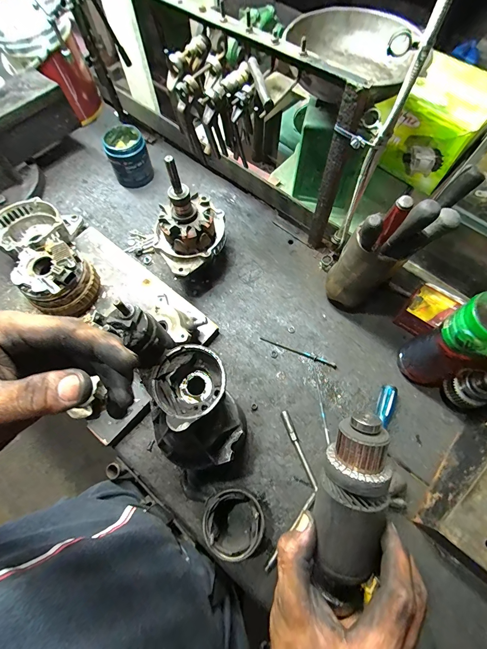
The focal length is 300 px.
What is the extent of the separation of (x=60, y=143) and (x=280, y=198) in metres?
0.576

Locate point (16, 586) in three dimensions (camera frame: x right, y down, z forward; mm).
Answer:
(-162, 188, 215)

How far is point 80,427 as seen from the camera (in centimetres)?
131.1

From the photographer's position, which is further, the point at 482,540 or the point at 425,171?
the point at 425,171

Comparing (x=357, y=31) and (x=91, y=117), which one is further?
(x=91, y=117)

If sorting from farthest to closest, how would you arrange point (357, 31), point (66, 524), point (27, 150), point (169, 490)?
point (27, 150) → point (357, 31) → point (169, 490) → point (66, 524)

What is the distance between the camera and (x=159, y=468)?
1.626ft

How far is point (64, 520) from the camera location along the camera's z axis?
0.356 m

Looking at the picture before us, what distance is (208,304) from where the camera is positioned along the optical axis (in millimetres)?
616

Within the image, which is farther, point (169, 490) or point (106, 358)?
point (169, 490)

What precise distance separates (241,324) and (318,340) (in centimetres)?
15.2

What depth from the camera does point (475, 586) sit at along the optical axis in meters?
0.424

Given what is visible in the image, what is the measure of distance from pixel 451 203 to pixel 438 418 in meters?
0.352

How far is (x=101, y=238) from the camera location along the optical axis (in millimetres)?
670

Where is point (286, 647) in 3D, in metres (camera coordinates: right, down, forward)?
(0.030, 0.227, 0.211)

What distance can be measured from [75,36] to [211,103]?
55.9cm

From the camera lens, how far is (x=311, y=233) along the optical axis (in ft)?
2.018

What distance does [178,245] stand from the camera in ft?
1.798

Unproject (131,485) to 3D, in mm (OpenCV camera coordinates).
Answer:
(-197, 284, 531)

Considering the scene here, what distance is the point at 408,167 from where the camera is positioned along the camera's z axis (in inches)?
30.57

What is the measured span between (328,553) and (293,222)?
0.610 meters

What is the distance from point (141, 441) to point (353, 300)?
45.1 cm

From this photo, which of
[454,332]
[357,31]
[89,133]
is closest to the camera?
[454,332]
